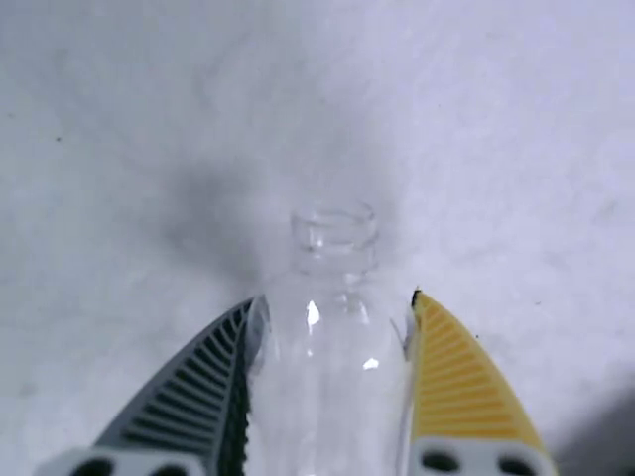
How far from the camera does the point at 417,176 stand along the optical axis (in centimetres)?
13.3

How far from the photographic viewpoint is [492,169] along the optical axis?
0.135 meters

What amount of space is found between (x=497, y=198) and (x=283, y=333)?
7.7cm

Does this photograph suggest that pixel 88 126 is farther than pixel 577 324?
No

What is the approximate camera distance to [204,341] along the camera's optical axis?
0.350 feet

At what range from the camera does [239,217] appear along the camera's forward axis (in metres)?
0.129

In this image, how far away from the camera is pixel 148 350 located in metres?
0.133

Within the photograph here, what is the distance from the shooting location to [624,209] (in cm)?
14.1

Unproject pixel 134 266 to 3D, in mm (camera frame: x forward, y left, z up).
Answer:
(128, 52, -8)

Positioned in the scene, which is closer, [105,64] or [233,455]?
[233,455]

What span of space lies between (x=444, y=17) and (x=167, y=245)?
0.100 m

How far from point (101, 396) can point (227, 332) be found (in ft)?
0.175

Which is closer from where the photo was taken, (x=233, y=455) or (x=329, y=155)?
(x=233, y=455)

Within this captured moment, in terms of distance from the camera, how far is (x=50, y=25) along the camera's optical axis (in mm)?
111

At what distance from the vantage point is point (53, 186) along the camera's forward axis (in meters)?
0.120

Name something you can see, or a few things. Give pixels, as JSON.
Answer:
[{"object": "clear uncapped bottle", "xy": [333, 233]}]

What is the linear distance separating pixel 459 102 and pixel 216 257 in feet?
0.274

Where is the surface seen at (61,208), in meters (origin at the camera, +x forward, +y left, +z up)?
(0.122, 0.069, 0.008)
